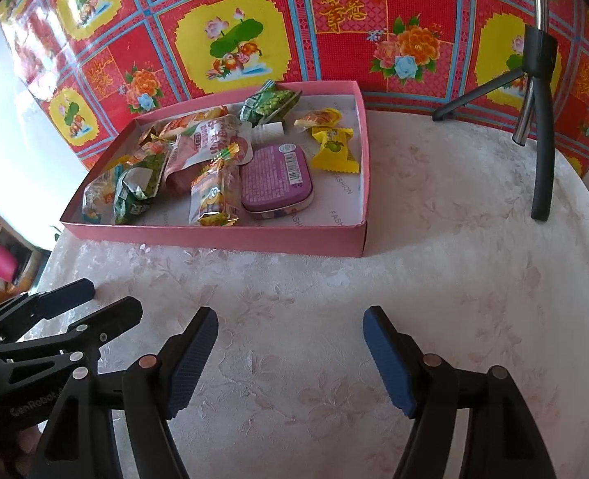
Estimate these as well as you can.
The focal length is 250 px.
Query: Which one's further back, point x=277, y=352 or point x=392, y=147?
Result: point x=392, y=147
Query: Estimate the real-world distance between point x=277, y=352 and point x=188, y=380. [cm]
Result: 5.4 cm
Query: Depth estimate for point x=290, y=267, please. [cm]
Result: 14.3 cm
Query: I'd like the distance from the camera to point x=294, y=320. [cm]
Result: 12.7 cm
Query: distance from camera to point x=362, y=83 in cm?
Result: 20.4 cm
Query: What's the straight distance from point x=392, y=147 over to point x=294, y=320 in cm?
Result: 15.6 cm
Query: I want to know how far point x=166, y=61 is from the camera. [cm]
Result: 19.5 cm
